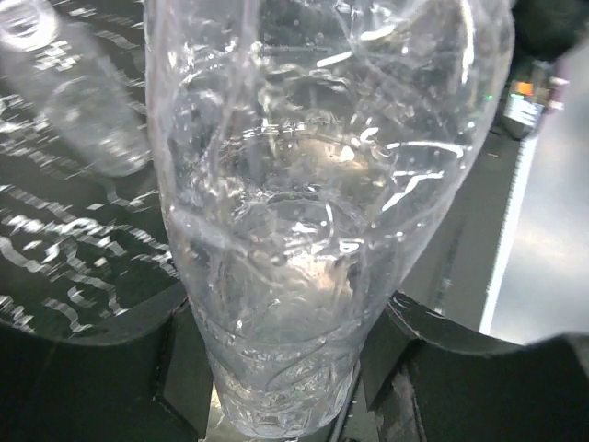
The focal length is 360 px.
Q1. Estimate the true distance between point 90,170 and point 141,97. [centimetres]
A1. 10.2 cm.

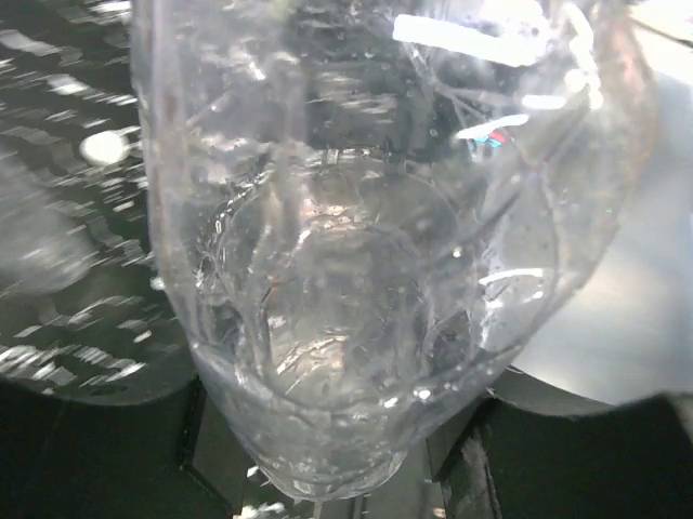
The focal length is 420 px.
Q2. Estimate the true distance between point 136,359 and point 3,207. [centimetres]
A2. 16.5 cm.

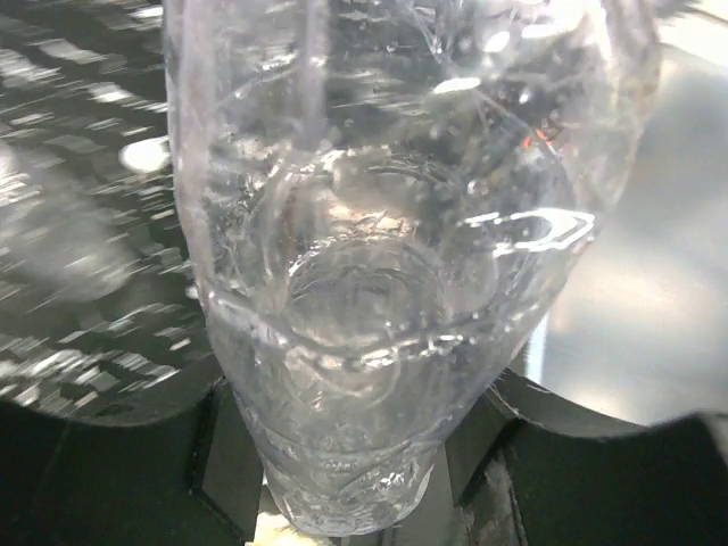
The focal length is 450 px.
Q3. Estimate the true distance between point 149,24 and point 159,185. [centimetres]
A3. 21.5 cm.

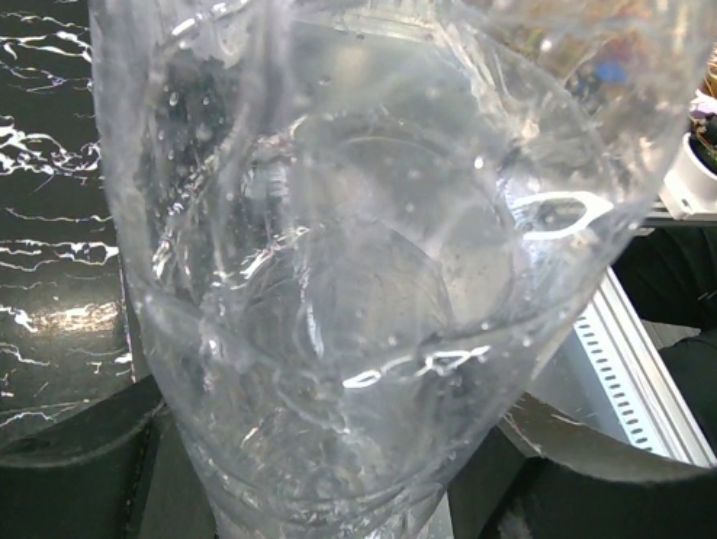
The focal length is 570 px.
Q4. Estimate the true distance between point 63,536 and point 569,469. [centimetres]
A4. 5.6 cm.

